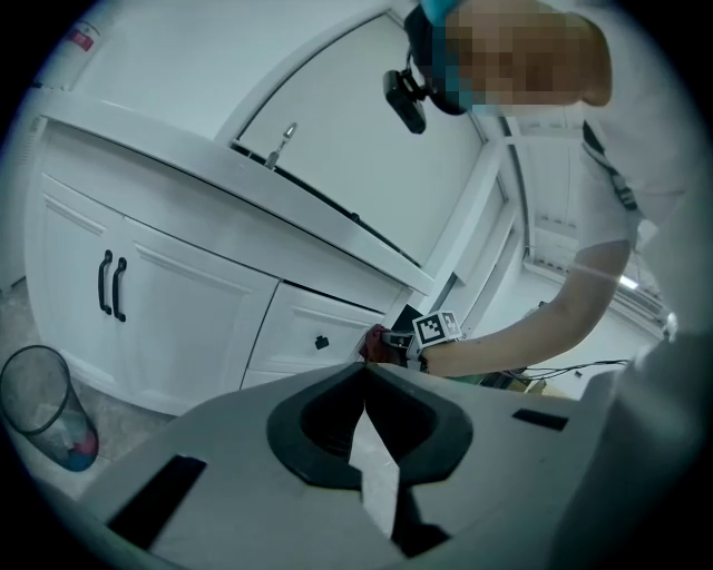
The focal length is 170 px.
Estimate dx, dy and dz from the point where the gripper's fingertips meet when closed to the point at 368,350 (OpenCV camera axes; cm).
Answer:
(1.9, 13.5, 33.7)

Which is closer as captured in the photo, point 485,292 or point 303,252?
point 303,252

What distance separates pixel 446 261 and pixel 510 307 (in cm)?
305.2

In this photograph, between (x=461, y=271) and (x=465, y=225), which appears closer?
(x=465, y=225)

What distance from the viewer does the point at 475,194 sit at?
1.239 metres

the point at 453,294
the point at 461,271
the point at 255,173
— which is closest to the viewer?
the point at 255,173

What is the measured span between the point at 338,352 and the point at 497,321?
362.7 centimetres

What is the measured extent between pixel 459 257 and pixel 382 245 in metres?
1.419

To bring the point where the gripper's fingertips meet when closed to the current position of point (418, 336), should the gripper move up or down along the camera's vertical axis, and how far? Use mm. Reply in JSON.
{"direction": "down", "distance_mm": 63}

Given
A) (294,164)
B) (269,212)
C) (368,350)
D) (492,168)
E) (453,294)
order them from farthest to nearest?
(453,294), (492,168), (294,164), (368,350), (269,212)

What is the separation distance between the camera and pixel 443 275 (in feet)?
4.555

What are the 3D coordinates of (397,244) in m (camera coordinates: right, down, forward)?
(0.289, -0.284, 1.214)

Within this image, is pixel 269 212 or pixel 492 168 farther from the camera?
pixel 492 168

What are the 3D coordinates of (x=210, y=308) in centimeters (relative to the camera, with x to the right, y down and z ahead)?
(-25.7, 4.6, 23.4)

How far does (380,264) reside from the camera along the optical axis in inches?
12.86

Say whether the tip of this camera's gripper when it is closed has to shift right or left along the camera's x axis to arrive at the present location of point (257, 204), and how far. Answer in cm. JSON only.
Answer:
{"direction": "left", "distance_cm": 13.9}

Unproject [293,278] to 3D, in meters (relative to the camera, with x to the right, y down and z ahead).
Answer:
(-0.117, -0.006, 0.293)

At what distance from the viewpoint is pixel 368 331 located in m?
0.444

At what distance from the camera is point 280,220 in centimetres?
24.4

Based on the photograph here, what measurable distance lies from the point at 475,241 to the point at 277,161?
210.8cm

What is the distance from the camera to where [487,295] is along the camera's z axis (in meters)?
2.214

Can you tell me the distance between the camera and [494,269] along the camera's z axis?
88.86 inches

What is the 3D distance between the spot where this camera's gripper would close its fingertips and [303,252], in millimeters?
228

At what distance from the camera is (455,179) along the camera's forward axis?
1.232 meters

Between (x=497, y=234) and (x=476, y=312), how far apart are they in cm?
118.7

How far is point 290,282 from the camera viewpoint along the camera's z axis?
0.296 metres

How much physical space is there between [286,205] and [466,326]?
2843mm
